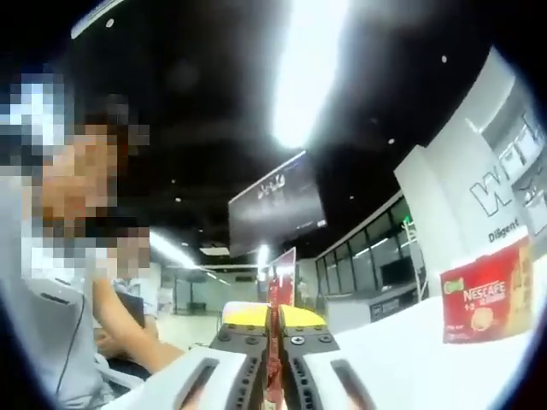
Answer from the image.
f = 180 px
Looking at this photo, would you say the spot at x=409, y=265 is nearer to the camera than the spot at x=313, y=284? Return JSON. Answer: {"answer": true}
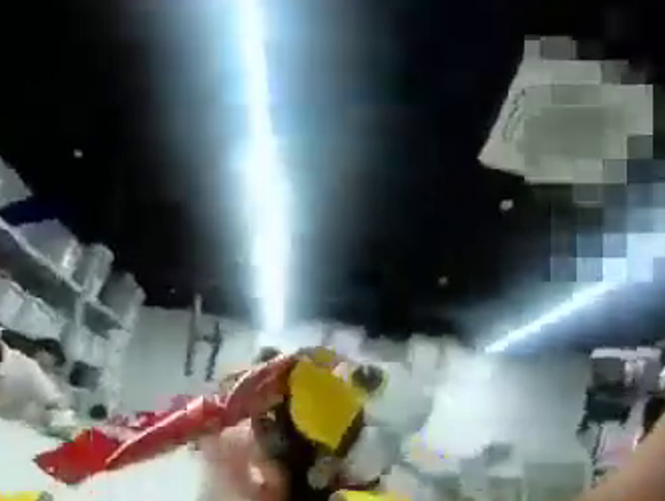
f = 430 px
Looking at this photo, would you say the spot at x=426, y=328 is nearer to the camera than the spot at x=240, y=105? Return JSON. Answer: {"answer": false}
